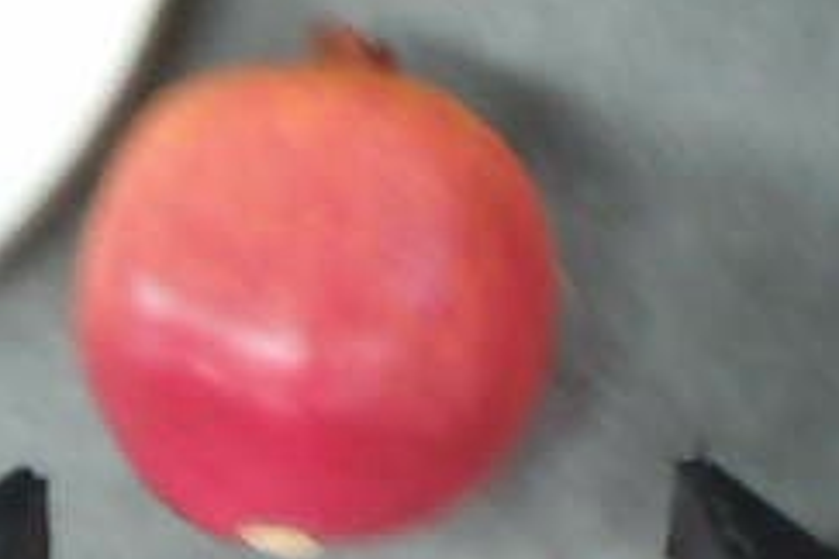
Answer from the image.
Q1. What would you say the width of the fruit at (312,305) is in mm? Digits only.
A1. 75

